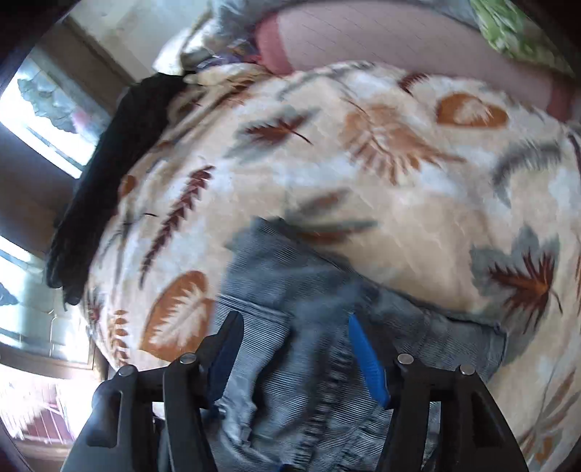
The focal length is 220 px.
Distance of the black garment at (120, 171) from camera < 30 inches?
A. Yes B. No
A.
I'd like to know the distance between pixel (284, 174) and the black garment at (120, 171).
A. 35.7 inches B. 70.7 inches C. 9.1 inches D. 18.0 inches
D.
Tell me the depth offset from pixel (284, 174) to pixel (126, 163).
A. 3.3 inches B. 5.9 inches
B.
